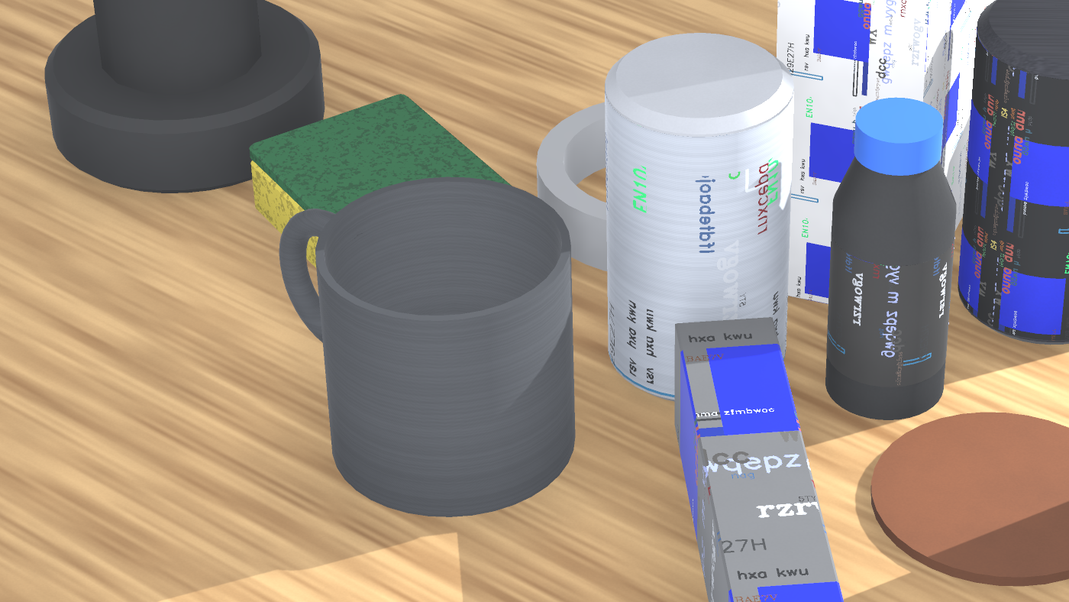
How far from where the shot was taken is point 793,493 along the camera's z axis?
915 mm

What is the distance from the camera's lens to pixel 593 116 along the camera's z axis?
1150mm

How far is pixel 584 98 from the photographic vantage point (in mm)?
1208

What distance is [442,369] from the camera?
945mm

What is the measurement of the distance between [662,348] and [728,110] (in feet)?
0.32

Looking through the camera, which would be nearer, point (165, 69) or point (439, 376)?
point (439, 376)

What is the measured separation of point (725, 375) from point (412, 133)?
219 millimetres

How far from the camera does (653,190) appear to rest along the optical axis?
979mm

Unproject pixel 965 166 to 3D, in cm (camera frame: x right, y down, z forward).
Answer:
(16.9, -5.3, 111.1)

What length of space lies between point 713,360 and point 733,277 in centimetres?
3.7

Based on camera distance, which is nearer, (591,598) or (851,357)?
(591,598)

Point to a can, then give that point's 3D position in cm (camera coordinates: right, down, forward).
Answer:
(694, 195), at (5.5, -3.6, 97.4)

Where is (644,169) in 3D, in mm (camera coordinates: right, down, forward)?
(38, -45, 976)

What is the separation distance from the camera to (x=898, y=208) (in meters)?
0.97

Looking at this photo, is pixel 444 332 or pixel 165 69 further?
pixel 165 69

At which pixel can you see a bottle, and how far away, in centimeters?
(891, 265), 98.2 centimeters

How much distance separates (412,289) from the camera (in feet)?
3.37

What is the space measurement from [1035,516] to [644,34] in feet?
1.19

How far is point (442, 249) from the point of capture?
102.0cm
